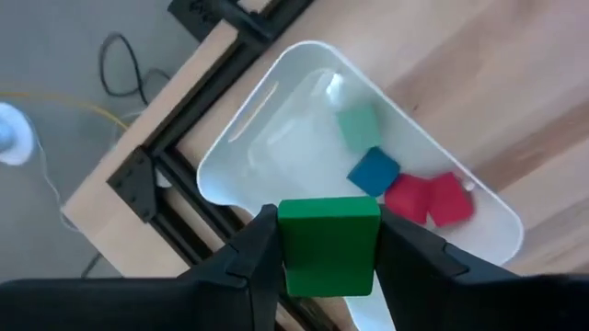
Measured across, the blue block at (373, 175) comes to 1.3 in.
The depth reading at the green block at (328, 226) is 3.4 in.
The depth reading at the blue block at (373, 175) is 10.0 in.
